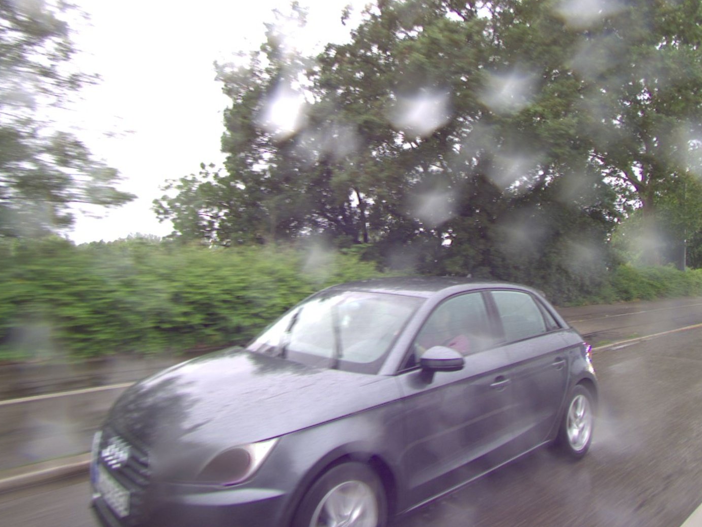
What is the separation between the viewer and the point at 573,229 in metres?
17.5

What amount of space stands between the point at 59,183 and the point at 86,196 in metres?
0.43

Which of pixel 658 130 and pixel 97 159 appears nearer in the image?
pixel 97 159

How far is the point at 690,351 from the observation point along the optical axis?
893 centimetres

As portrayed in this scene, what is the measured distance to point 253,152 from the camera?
1622 centimetres

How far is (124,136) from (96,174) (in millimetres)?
1664

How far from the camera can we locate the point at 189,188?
751 inches

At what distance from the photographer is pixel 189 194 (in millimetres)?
21044

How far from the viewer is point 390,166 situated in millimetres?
12950

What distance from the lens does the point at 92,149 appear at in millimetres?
10418

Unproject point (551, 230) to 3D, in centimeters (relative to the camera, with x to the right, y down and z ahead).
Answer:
(635, -101, 1609)

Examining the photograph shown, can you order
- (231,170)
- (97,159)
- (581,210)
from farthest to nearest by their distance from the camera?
(581,210) → (231,170) → (97,159)

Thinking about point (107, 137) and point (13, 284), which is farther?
point (107, 137)

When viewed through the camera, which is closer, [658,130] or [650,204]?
[658,130]

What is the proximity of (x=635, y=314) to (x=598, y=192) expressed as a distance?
5.81 m

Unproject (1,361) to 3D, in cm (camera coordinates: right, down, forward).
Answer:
(-465, 124, 667)

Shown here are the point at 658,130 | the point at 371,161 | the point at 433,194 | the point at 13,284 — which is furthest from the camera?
the point at 433,194

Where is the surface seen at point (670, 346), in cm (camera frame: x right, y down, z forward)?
(612, 153, 973)

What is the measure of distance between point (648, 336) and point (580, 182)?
783cm

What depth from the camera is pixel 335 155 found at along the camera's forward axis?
587 inches

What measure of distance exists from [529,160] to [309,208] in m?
6.76

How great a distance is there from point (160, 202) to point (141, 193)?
11.6 metres

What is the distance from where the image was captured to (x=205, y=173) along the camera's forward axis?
1939 centimetres
